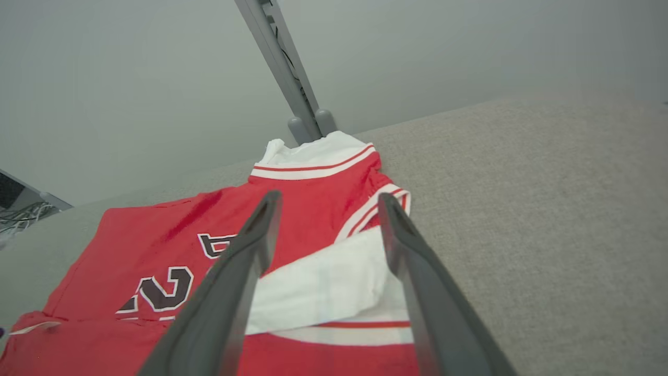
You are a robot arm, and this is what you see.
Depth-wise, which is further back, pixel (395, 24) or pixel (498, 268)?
pixel (395, 24)
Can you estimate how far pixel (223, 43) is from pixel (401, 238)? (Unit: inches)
21.5 in
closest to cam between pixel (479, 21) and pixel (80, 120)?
pixel (479, 21)
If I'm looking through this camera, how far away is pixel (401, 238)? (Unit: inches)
3.2 in
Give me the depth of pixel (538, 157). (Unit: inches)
8.8 in
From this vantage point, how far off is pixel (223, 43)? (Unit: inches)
19.0 in
